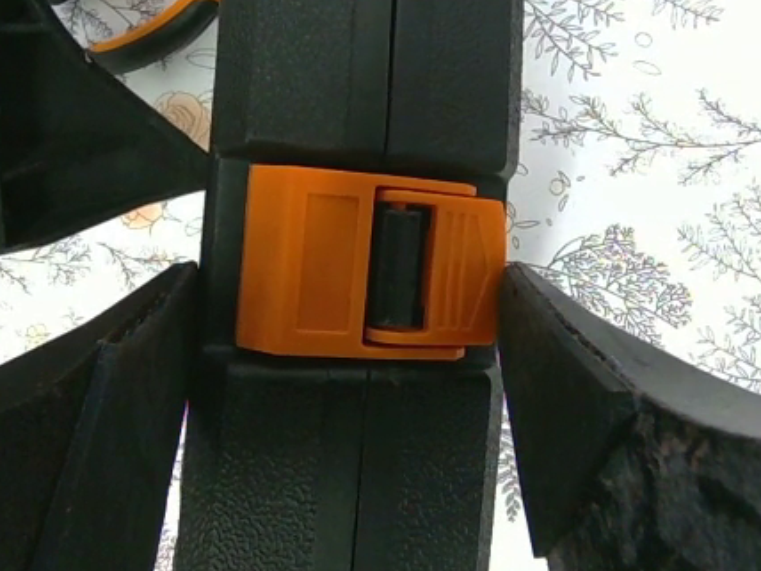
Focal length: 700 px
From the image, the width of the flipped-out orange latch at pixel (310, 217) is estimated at 1.3 inches.
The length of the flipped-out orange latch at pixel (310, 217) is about 2.0 inches.
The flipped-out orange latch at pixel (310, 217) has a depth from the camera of 4.9 inches.
